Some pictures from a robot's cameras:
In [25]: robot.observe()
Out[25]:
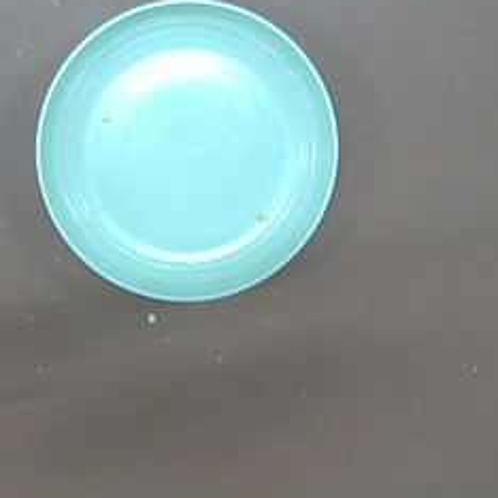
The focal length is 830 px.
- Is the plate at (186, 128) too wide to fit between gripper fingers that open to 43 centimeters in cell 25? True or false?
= False
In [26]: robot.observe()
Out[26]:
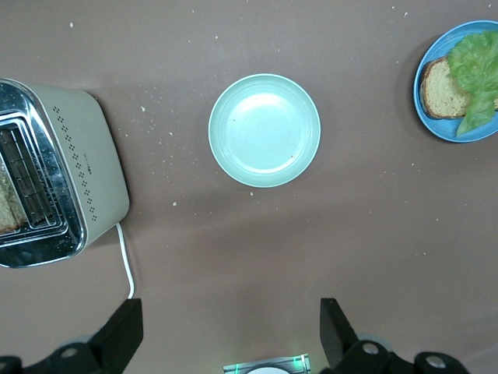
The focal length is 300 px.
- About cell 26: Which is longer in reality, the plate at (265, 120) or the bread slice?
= plate
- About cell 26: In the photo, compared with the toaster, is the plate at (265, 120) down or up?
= up
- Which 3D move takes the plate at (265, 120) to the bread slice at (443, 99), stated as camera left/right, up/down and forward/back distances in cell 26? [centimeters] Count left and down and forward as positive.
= [-31.4, -3.4, -1.9]
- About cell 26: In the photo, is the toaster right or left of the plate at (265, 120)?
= left
